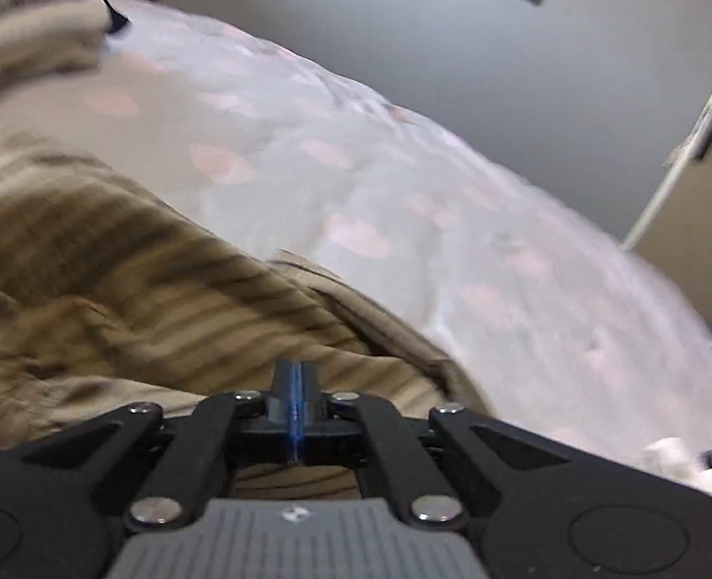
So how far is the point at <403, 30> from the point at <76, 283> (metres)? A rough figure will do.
1.8 m

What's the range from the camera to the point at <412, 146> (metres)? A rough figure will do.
0.8 m

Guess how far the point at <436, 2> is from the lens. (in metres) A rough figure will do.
1.5 m

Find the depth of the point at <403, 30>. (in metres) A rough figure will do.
1.6 m

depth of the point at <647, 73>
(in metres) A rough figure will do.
1.4 m

